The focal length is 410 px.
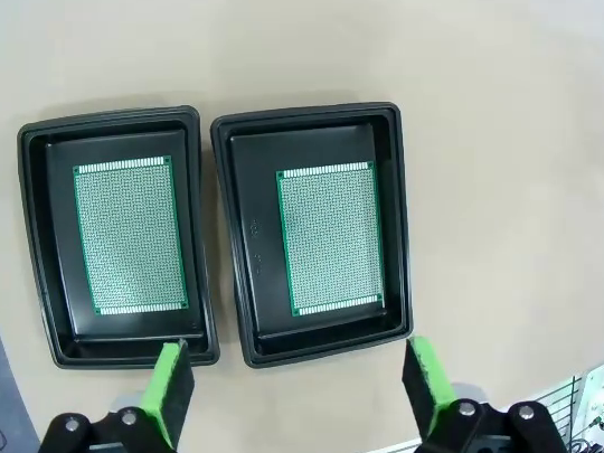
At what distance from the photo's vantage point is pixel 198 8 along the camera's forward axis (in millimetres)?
274

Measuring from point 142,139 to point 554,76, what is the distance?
1.312ft

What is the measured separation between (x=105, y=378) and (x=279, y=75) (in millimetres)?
292

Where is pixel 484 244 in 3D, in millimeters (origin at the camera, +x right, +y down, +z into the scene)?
(173, 17, 357)

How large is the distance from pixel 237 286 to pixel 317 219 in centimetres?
8.1

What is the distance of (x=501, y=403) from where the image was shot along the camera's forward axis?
40.1 centimetres

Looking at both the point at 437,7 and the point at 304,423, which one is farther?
the point at 304,423

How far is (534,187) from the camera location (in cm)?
36.0

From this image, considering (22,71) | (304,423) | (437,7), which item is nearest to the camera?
(22,71)

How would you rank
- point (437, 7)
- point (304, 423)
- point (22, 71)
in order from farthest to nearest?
point (304, 423) → point (437, 7) → point (22, 71)

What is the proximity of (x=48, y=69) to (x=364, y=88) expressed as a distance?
0.255 meters

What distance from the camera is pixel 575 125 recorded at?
361mm

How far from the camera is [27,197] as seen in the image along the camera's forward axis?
0.243 metres

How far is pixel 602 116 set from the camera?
369 mm

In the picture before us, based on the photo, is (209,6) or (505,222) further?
(505,222)

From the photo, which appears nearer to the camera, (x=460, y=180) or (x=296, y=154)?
(x=296, y=154)

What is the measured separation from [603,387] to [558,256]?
0.518 meters

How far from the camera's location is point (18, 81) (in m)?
0.253

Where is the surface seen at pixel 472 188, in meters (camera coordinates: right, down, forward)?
(0.155, -0.034, 0.344)

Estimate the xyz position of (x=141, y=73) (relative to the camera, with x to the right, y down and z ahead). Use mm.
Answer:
(-121, -116, 274)

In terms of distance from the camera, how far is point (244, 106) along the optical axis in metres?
0.295

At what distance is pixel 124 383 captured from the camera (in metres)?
0.310

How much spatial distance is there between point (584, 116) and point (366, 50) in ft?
0.889
